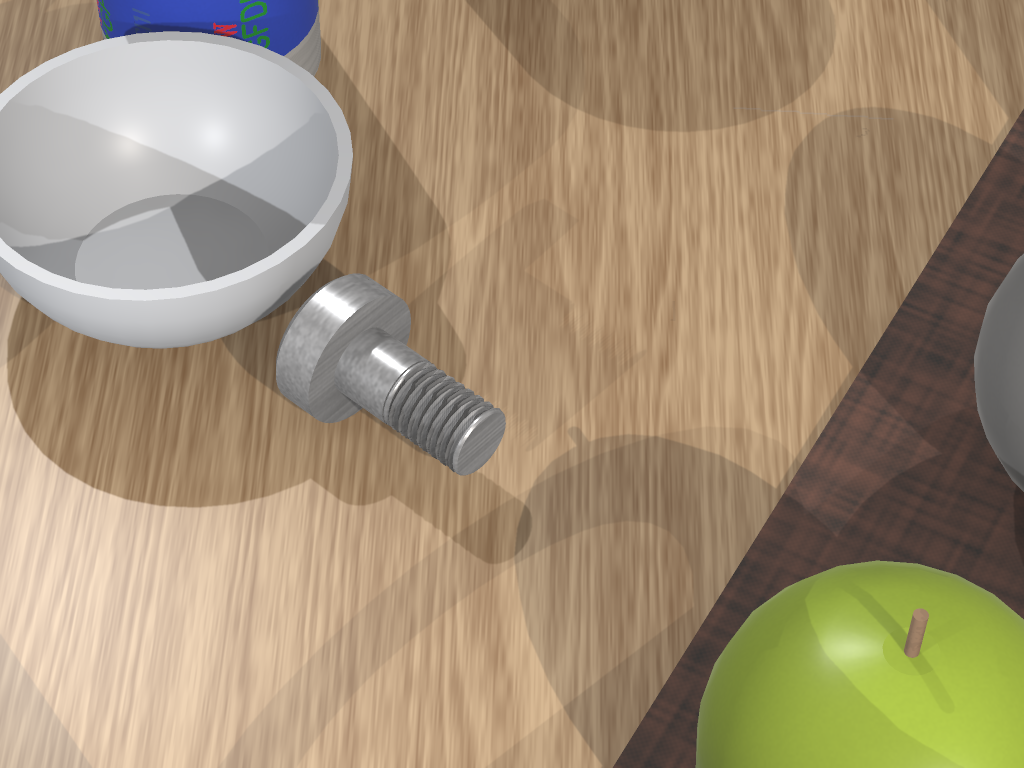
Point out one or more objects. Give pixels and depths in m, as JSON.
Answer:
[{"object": "bowl", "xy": [168, 186], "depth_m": 0.516}]

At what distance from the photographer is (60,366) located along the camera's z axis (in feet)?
1.598

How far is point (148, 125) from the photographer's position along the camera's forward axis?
514 mm

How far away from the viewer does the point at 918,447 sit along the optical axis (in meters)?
0.473

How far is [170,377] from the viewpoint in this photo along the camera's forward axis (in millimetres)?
486

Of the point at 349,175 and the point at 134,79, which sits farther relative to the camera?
the point at 134,79

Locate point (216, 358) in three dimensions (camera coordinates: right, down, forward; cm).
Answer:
(-6.3, -0.5, 48.9)

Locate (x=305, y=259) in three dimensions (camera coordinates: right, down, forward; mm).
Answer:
(-42, -26, 467)

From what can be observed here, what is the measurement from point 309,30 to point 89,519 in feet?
0.459

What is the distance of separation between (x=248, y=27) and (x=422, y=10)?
0.204 feet

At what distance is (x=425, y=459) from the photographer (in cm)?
47.2

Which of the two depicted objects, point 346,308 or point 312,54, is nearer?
point 346,308

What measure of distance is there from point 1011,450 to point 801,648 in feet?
0.277

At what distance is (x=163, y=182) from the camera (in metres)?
0.516

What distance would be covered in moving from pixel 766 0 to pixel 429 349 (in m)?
0.144

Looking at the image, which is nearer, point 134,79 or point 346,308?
point 346,308

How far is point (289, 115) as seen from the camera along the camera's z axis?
504 mm

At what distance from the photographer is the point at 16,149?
49.6cm
